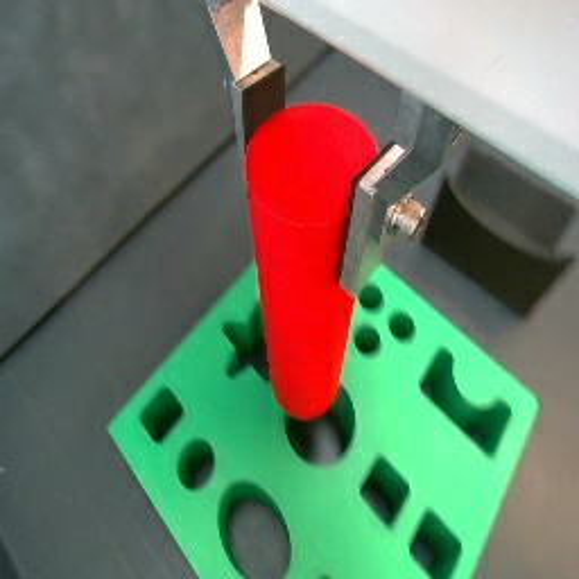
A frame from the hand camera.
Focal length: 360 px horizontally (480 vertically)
The camera sees the spot at 408,444 at a depth of twenty-five centimetres.
Looking at the spot at 227,496 and the spot at 37,356, the camera sits closer to the spot at 227,496.
The spot at 197,310 is at a depth of thirty-six centimetres.
When the spot at 272,279 and the spot at 41,439 are compared by camera distance, the farther is the spot at 41,439.
Measured from the camera, the spot at 249,333 is thirty-one centimetres away.
distance from the spot at 272,279 to the spot at 41,439 is roughly twenty-seven centimetres
